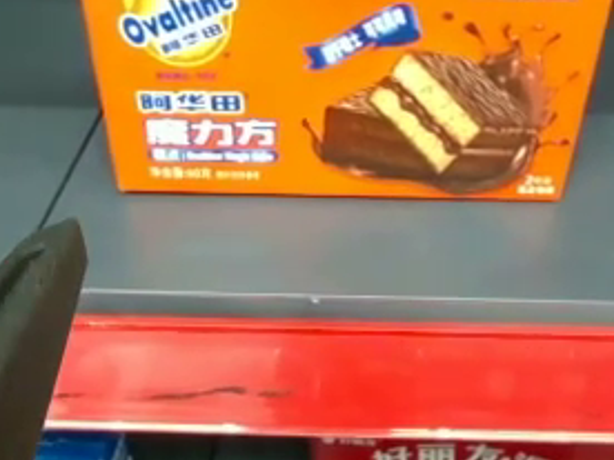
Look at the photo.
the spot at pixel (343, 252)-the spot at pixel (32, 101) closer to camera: the spot at pixel (343, 252)
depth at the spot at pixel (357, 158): 27.2 centimeters
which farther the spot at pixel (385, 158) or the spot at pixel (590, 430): the spot at pixel (385, 158)
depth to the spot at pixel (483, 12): 23.7 centimeters
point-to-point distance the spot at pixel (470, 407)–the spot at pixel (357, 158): 9.9 centimeters
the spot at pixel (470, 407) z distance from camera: 23.7 centimeters
